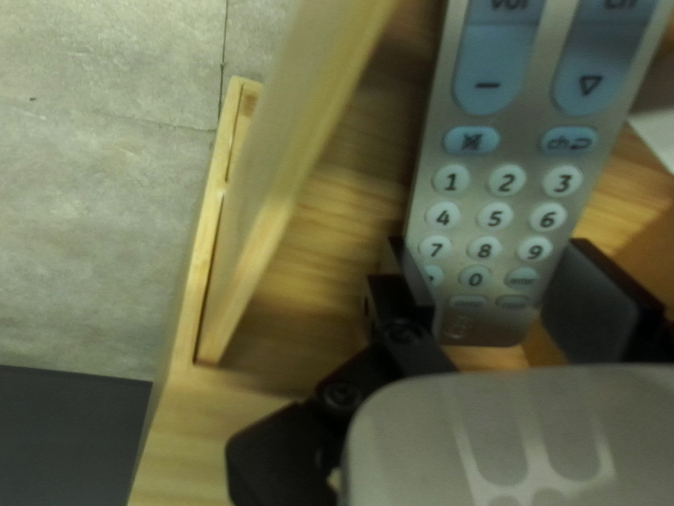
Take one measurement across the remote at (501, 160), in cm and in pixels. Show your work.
True size: about 4.7 cm
Edge pixels: (421, 144), (596, 179)
Size in the image = sqrt((596 - 421)^2 + (179 - 144)^2) = 178 px
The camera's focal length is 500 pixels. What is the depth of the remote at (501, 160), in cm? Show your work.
Distance = focal length * true size / size in the image = 500 * 4.7 / 178 = 13.2 cm
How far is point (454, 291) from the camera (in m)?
0.16
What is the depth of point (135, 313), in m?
0.40
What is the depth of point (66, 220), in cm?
32.3
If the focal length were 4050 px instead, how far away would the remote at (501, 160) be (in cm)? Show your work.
Distance = focal length * true size / size in the image = 4050 * 4.7 / 178 = 106.9 cm
